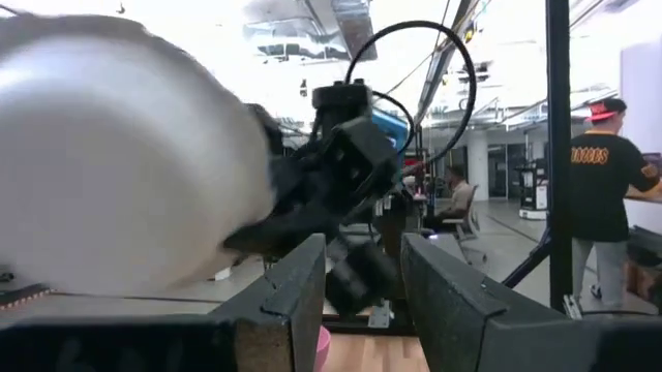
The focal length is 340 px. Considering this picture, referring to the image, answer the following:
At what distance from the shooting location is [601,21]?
12.046ft

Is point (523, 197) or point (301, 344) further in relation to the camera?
point (523, 197)

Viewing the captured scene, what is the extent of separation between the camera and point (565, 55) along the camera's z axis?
0.726 m

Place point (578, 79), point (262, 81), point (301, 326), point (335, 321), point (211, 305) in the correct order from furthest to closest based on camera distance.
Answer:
point (262, 81), point (578, 79), point (211, 305), point (335, 321), point (301, 326)

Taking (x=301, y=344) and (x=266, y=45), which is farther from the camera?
(x=266, y=45)

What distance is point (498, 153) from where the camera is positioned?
5.307 metres

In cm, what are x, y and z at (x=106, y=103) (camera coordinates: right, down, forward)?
(-10.3, -3.9, 15.0)

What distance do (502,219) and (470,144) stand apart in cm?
131.4

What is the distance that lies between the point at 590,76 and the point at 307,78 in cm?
355.4

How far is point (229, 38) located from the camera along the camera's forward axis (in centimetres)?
404.8

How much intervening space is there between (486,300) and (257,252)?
0.177 metres

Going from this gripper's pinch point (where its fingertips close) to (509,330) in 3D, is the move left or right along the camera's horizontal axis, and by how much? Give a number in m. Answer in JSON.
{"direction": "right", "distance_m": 0.017}

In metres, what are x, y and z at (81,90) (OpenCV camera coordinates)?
(-0.113, -0.044, 0.148)

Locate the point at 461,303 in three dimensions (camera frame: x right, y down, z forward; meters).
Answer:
(0.025, 0.023, 0.066)

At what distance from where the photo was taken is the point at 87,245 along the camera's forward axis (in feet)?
0.563

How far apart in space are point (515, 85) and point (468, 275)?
6.124 m

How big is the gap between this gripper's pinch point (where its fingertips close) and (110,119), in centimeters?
13.1

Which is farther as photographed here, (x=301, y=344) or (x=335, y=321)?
(x=335, y=321)

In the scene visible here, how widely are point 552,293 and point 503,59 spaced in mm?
4989

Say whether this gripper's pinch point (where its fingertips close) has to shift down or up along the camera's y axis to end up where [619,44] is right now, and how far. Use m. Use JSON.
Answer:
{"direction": "up", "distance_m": 1.555}

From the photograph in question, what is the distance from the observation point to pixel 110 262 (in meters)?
0.176

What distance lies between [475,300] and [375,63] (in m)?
5.027

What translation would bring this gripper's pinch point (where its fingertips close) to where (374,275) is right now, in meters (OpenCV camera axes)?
(0.019, 0.042, 0.131)

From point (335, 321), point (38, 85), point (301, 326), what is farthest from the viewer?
point (335, 321)

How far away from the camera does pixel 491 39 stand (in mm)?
4444

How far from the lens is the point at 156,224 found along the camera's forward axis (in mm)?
174

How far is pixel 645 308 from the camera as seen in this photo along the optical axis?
278.4 cm
